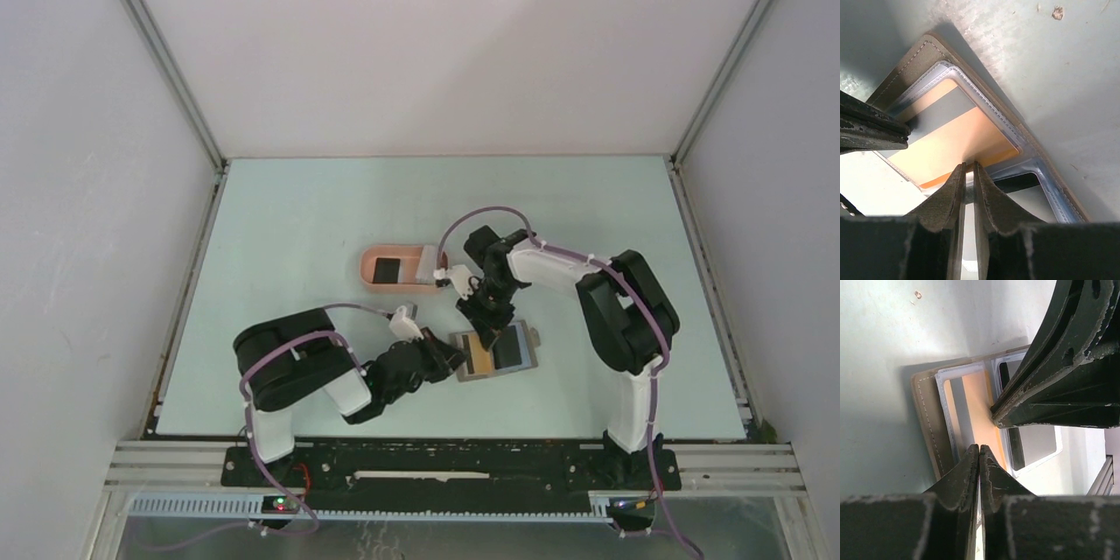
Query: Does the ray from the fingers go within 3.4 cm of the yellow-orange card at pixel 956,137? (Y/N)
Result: Y
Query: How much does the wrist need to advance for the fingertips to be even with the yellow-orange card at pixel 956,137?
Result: about 0.6 cm
